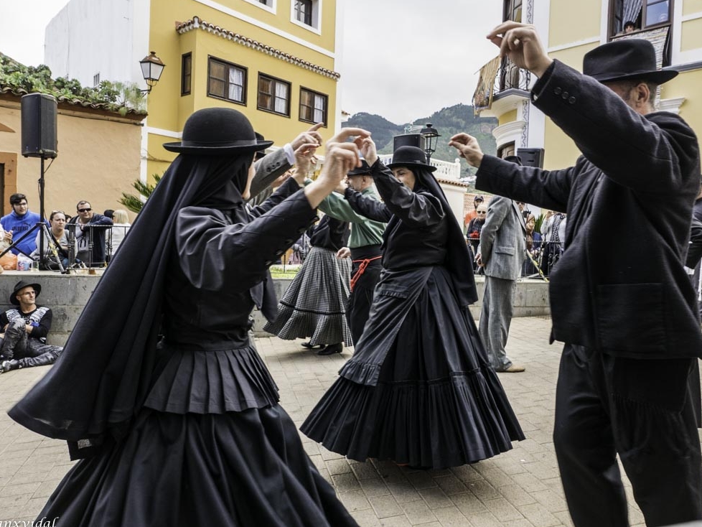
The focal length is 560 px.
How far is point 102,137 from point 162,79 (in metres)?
4.51

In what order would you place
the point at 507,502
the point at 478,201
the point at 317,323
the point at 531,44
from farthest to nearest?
the point at 478,201, the point at 317,323, the point at 507,502, the point at 531,44

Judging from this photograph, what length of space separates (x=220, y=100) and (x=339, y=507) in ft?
56.3

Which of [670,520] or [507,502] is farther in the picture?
[507,502]

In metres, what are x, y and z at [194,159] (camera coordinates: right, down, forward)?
(-0.56, -0.37, 1.98)

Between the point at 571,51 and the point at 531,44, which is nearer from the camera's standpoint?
the point at 531,44

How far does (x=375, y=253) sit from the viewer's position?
19.4 ft

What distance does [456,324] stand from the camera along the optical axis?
3599 millimetres

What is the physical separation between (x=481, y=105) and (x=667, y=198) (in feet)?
49.5

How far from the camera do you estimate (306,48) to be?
20.4 metres

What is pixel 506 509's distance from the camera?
10.2ft

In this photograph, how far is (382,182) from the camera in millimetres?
3440

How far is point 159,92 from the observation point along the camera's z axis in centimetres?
1667

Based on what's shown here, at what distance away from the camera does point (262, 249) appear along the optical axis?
5.59 feet

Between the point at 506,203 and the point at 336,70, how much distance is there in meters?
16.7

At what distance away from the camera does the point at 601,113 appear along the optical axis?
1.60 meters

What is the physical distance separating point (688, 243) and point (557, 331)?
0.56m

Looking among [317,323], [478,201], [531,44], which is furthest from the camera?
[478,201]

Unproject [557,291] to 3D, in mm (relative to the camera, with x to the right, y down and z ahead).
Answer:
(777, 107, 2093)

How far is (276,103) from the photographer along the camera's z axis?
1929cm

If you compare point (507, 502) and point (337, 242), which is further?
point (337, 242)

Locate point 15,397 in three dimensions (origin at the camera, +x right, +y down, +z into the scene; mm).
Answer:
(-3214, 1282, 5330)

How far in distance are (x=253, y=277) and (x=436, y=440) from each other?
6.47 feet
